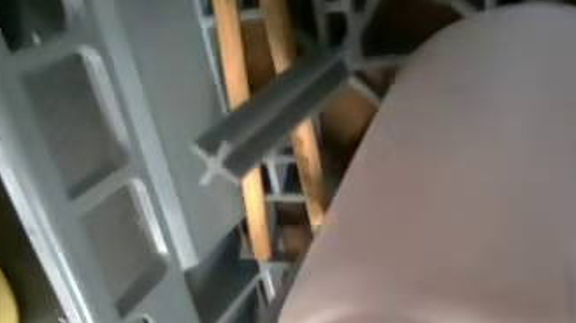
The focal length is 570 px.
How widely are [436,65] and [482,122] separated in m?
0.026

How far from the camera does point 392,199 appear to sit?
10.2 cm

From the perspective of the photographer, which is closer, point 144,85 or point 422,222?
point 422,222

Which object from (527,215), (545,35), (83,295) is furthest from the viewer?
(83,295)

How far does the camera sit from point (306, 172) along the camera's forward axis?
199 mm

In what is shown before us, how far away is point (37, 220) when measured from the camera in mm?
144

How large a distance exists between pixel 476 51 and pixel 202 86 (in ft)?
0.326

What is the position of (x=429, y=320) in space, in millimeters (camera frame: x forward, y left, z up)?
(83, -21, -23)

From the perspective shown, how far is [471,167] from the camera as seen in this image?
10.1 centimetres

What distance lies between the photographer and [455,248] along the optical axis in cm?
9.0

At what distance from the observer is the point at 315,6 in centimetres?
17.9

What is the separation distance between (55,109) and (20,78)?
0.48 inches

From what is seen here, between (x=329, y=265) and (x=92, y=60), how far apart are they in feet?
0.318

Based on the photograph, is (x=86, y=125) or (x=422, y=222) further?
(x=86, y=125)

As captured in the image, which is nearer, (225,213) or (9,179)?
(9,179)

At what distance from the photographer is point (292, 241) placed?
23.1cm

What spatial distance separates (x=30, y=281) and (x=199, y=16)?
0.744 feet

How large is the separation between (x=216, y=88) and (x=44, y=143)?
0.244 ft

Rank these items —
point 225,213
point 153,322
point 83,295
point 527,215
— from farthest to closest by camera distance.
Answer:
point 225,213 > point 153,322 > point 83,295 > point 527,215

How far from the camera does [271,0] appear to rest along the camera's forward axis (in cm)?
17.1

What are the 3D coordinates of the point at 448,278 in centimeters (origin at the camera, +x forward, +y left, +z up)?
(8.6, -2.4, -1.8)

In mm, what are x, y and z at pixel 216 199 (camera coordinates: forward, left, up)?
(200, 25, -14)

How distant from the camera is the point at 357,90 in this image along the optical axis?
198 millimetres
